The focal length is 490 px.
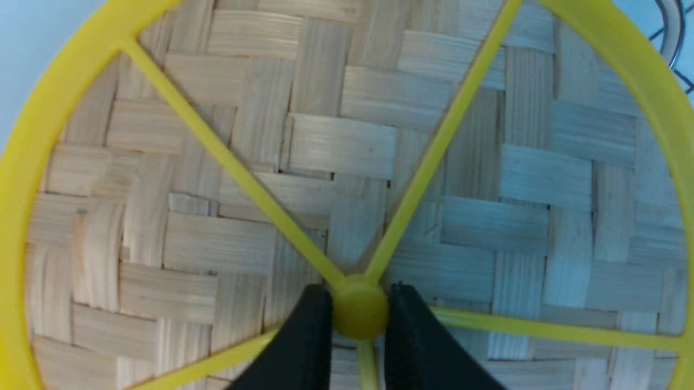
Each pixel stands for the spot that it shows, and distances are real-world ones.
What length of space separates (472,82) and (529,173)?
0.03 m

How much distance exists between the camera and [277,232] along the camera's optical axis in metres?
0.13

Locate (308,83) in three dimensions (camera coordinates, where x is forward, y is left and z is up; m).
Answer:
(0.133, 0.011, 0.032)

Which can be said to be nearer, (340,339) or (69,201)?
(340,339)

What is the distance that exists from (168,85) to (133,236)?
1.70 inches

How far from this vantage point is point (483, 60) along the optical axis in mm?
134

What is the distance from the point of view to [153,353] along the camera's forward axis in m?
0.13

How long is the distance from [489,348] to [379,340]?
29 millimetres

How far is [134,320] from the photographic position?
0.14m

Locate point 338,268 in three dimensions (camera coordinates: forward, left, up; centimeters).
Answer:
(12.5, 0.3, -1.7)

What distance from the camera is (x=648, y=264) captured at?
5.32 inches

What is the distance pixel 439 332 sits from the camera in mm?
92

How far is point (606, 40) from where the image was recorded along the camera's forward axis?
13.9 centimetres

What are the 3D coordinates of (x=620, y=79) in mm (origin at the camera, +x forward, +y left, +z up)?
(140, -77, 34)

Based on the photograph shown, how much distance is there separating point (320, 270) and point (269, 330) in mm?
21

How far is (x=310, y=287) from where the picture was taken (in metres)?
0.11

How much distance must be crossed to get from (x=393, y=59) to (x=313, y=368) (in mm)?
86

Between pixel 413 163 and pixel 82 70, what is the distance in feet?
0.32

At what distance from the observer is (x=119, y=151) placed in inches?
5.47
